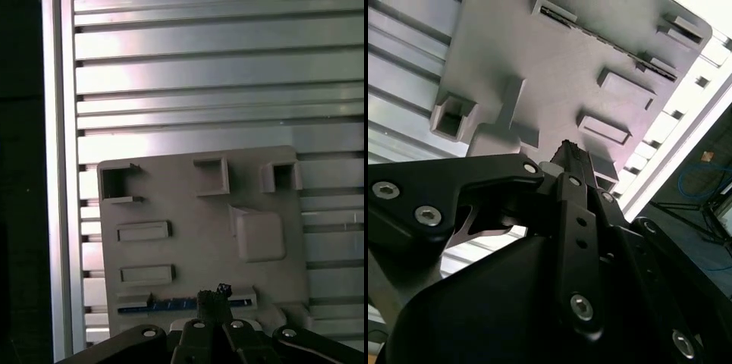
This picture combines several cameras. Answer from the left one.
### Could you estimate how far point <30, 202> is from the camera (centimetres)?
122.0 centimetres

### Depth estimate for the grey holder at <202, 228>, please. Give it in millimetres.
324 millimetres

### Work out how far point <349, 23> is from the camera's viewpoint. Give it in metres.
0.326 metres

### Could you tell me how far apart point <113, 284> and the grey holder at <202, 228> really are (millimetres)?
116 millimetres

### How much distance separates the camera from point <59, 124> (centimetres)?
34.8 centimetres

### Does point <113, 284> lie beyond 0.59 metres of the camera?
No

